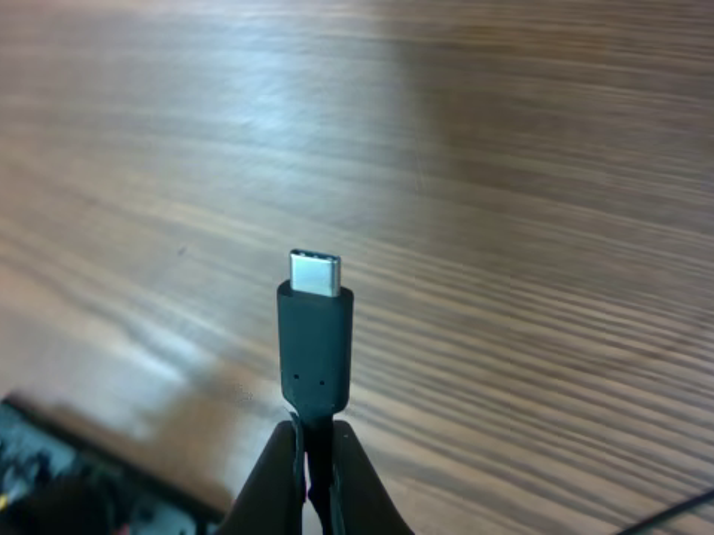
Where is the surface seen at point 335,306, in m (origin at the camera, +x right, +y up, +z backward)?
(-0.004, -0.006, -0.076)

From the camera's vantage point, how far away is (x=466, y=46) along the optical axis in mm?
290

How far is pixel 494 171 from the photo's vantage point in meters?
0.29

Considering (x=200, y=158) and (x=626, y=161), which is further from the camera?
(x=200, y=158)

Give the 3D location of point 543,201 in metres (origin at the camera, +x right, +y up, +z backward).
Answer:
(0.104, 0.037, -0.281)

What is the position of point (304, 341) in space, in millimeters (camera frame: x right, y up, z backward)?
(-9, -12, -78)

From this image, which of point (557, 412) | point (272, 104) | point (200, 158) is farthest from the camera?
point (200, 158)

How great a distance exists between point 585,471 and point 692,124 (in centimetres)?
19.4

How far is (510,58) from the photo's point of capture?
28.3cm

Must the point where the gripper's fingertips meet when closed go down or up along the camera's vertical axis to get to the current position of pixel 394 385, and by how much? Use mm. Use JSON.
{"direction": "down", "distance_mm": 42}

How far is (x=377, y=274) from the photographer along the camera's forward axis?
0.31 m

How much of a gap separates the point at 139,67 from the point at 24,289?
9.14 inches

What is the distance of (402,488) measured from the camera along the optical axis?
31.6 cm

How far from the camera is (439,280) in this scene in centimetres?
30.2

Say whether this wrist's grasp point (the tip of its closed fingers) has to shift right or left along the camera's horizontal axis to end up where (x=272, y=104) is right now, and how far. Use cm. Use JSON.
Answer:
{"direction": "left", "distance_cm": 5.0}

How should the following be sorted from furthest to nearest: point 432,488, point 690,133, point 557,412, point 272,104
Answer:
1. point 272,104
2. point 432,488
3. point 557,412
4. point 690,133

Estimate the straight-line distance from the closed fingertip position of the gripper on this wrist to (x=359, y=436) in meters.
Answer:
0.24

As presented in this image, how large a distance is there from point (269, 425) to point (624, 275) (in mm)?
245

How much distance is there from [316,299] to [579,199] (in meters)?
0.24

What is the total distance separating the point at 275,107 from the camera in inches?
13.03

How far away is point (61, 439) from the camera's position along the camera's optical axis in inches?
15.73

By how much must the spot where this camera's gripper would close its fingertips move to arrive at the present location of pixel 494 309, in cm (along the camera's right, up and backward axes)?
(8.9, 1.0, -19.7)

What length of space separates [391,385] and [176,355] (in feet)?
0.57

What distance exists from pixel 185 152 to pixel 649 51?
0.30 meters

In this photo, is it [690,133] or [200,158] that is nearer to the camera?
[690,133]

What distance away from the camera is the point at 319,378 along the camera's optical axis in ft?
0.27

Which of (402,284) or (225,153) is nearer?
(402,284)
